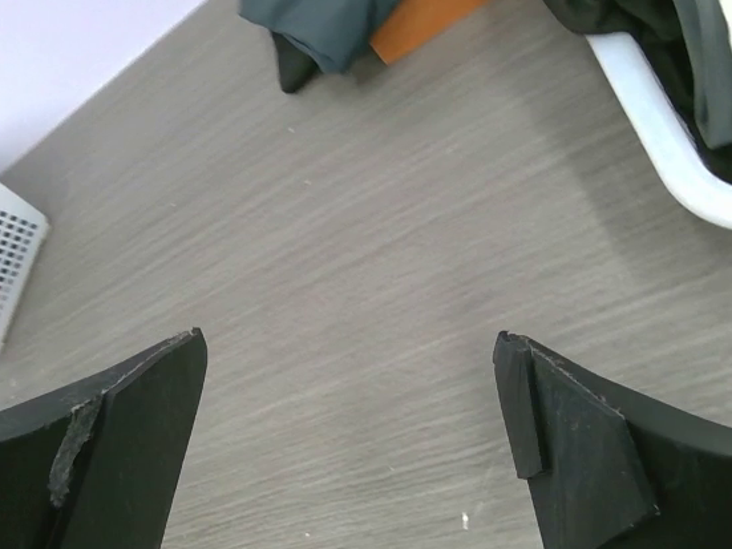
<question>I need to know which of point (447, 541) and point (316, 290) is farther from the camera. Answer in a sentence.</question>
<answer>Point (316, 290) is further.</answer>
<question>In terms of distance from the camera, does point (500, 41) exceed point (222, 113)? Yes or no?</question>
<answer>No.</answer>
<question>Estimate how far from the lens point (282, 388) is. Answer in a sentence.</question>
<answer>The depth is 38.0 cm.</answer>
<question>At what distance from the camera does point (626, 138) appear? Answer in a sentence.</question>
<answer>It's roughly 30.6 cm from the lens.</answer>
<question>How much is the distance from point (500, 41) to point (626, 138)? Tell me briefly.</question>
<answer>12.3 cm or so.</answer>
